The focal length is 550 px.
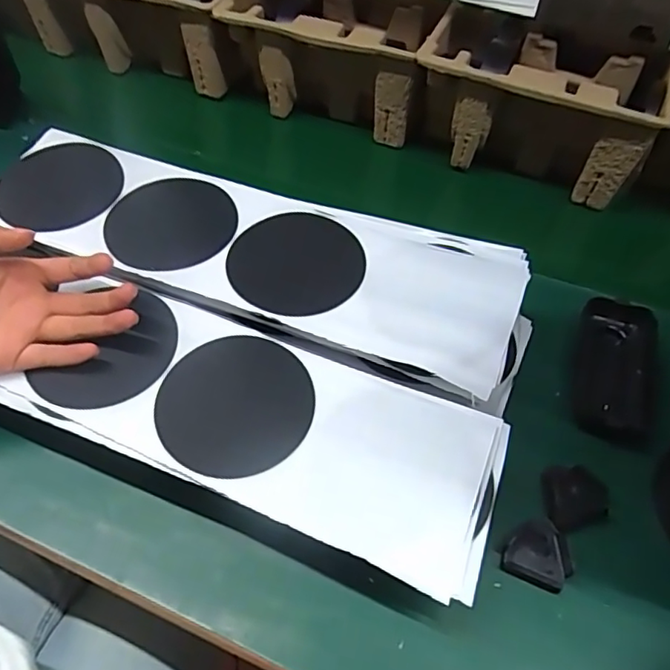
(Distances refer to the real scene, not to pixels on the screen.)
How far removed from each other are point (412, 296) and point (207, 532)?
19.8 centimetres

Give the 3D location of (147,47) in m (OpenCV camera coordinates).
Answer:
(-0.225, -0.345, 0.650)

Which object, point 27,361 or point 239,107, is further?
point 239,107

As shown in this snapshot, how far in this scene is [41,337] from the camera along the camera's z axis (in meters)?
0.348

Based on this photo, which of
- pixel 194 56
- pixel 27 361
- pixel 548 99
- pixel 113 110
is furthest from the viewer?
pixel 113 110

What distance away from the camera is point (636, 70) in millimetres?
525

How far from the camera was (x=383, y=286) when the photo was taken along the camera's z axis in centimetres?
37.1

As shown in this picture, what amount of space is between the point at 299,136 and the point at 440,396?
41.1 cm

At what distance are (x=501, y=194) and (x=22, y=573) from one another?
1.858 ft

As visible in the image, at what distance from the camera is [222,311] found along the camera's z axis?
0.375m

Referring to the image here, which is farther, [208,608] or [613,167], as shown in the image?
[613,167]

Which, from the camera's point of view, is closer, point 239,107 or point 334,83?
point 334,83

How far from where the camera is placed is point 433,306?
0.361m

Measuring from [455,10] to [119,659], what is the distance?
677 millimetres

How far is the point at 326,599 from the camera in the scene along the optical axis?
12.69 inches

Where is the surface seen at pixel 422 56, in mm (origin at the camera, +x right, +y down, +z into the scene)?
(80, -255, 499)

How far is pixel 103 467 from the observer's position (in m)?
0.362

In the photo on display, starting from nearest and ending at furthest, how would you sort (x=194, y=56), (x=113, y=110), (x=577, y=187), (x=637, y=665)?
(x=637, y=665)
(x=577, y=187)
(x=194, y=56)
(x=113, y=110)

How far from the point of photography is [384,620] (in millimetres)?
316

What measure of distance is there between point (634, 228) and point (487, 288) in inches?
10.92

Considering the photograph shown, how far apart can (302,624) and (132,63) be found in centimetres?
66.5

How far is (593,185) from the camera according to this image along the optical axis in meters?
0.529

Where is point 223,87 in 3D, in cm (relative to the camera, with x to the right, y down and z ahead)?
(-13.0, -28.9, 63.6)
